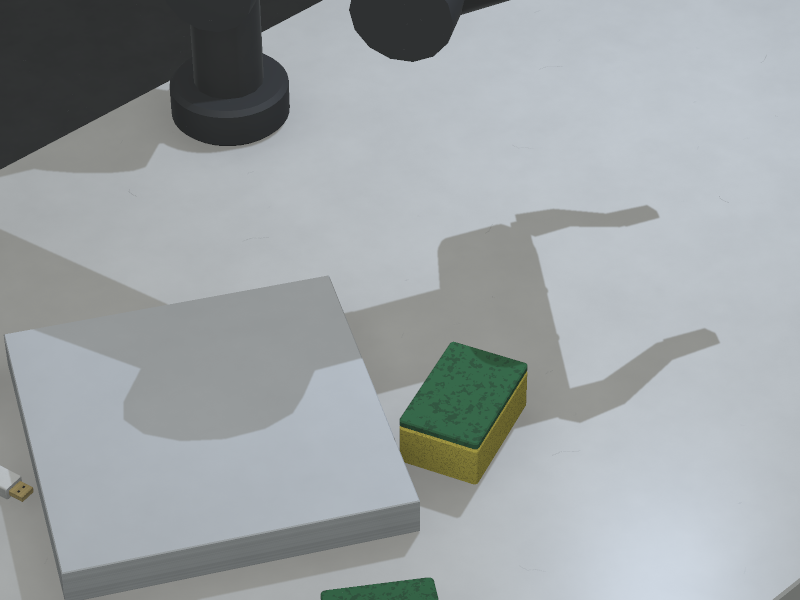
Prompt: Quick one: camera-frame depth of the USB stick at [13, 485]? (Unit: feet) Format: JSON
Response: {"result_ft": 5.6}

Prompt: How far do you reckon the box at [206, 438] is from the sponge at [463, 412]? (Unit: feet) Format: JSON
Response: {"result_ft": 0.6}

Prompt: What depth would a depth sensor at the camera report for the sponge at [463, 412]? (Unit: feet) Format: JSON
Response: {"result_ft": 5.6}

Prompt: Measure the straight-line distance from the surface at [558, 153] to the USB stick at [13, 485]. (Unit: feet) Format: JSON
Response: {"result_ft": 1.8}

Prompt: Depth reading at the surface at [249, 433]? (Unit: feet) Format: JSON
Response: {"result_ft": 5.6}

